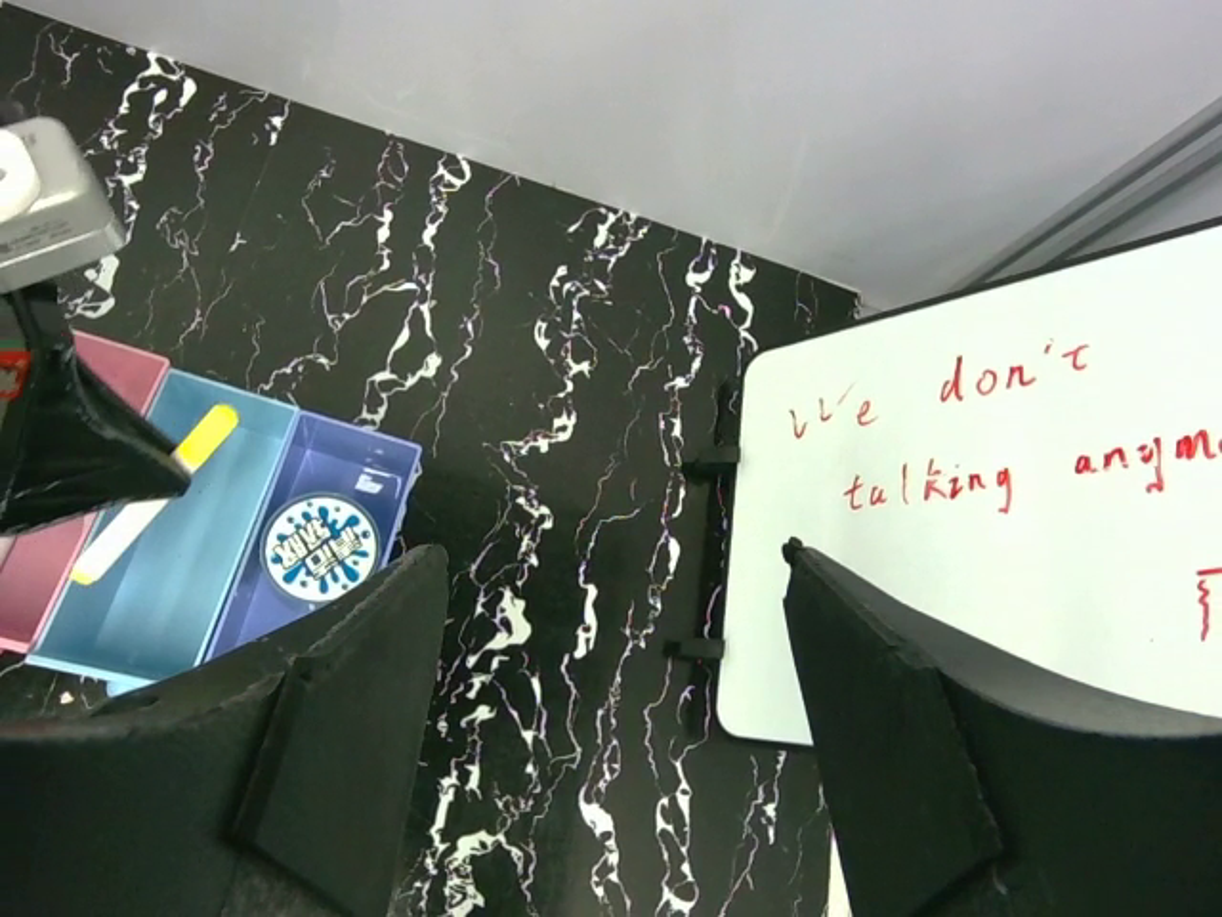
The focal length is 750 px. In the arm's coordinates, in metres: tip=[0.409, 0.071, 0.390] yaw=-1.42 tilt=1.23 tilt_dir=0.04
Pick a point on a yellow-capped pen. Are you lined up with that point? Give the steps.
Yellow-capped pen: at (218, 425)
Where the gripper would land if it went straight down: (446, 681)
Offset right in the picture ≈ -0.129 m
Offset up in the picture ≈ 0.109 m
Picture right, in the arm's axes = (cos(yaw), sin(yaw)) = (cos(-1.42), sin(-1.42)) = (0.150, -0.989)
Picture up, in the arm's axes = (-sin(yaw), cos(yaw)) = (0.989, 0.150)
Move = offset right × picture right + offset up × picture up = -0.129 × (0.150, -0.989) + 0.109 × (0.989, 0.150) = (0.088, 0.144) m
Target = tip + move = (0.409, 0.071) + (0.088, 0.144) = (0.497, 0.215) m
Length of the move = √(0.088² + 0.144²) = 0.169 m
Lined up (within 0.02 m)? 0.169 ≥ 0.02, so no
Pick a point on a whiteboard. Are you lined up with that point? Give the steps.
Whiteboard: at (1066, 549)
Where the gripper would land if it went straight down: (446, 681)
Offset right in the picture ≈ 0.302 m
Offset up in the picture ≈ 0.059 m
Picture right, in the arm's axes = (cos(yaw), sin(yaw)) = (cos(-1.42), sin(-1.42)) = (0.150, -0.989)
Picture up, in the arm's axes = (-sin(yaw), cos(yaw)) = (0.989, 0.150)
Move = offset right × picture right + offset up × picture up = 0.302 × (0.150, -0.989) + 0.059 × (0.989, 0.150) = (0.104, -0.290) m
Target = tip + move = (0.409, 0.071) + (0.104, -0.290) = (0.513, -0.219) m
Length of the move = √(0.104² + (-0.290)²) = 0.308 m
Lined up (within 0.02 m)? 0.308 ≥ 0.02, so no
